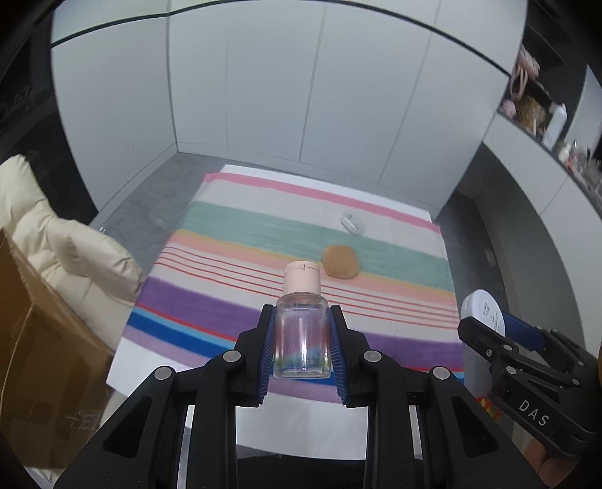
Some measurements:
- estimated width of the pale pink cap at <301, 275> (meters): 0.019
